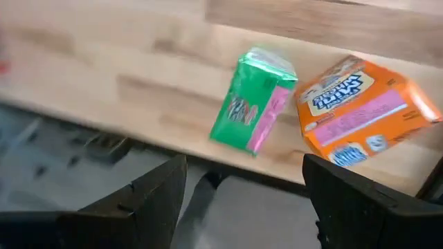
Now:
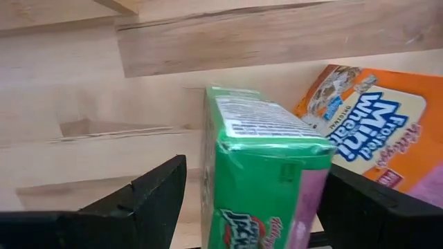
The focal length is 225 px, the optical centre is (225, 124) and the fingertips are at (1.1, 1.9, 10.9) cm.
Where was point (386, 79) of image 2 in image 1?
[367, 67]
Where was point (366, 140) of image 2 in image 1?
[334, 99]
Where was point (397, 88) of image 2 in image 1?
[369, 74]
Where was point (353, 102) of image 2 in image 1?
[343, 79]
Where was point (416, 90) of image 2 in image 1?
[374, 76]
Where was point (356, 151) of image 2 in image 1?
[325, 104]
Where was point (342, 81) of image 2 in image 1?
[347, 66]
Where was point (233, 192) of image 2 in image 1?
[238, 84]
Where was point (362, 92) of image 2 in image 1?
[352, 74]
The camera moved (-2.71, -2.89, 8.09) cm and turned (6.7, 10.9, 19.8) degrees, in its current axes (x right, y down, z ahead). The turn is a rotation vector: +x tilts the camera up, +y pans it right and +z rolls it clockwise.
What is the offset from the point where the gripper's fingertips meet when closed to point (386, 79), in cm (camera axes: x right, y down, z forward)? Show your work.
Match in image 1: (367, 67)
Lens distortion: small
Corrected for the turn = (367, 67) rotated by (-6.7, -10.9, -19.8) degrees = (291, 65)
Shift in x = 291 - 386 = -95 px
Pixels from centre = 291 - 225 = 66 px
Depth = (focal length · move right - pixels from centre · move ahead) / shift = (225 · (-2.71) - 66 · 8.09) / (-95) = (-609.75 - 533.94) / (-95) = -1143.69 / (-95) = 12.0 cm
Right of the camera = (x - centre x) · depth / focal length = (386 - 225) · 12.0 / 225 = 8.6 cm
Down from the camera = (y - centre y) · depth / focal length = (79 - 124) · 12.0 / 225 = -2.4 cm
From the fingertips = (right, down, depth) - fingertips = (8.6, -2.4, 12.0) - (1.1, 1.9, 10.9) = (7.5, -4.3, 1.1) cm
If I closed now, would that point be between the fingertips? no
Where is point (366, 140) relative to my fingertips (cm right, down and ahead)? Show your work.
Match in image 1: (334, 99)
Lens distortion: small
Corrected for the turn = (334, 99) rotated by (-6.7, -10.9, -19.8) degrees = (276, 100)
Shift in x = 276 - 366 = -90 px
Pixels from centre = 276 - 225 = 51 px
Depth = (focal length · move right - pixels from centre · move ahead) / shift = (225 · (-2.71) - 51 · 8.09) / (-90) = (-609.75 - 412.59) / (-90) = -1022.34 / (-90) = 11.4 cm
Right of the camera = (x - centre x) · depth / focal length = (366 - 225) · 11.4 / 225 = 7.1 cm
Down from the camera = (y - centre y) · depth / focal length = (140 - 124) · 11.4 / 225 = 0.8 cm
From the fingertips = (right, down, depth) - fingertips = (7.1, 0.8, 11.4) - (1.1, 1.9, 10.9) = (6.0, -1.1, 0.5) cm
If I closed now, would that point be between the fingertips? no
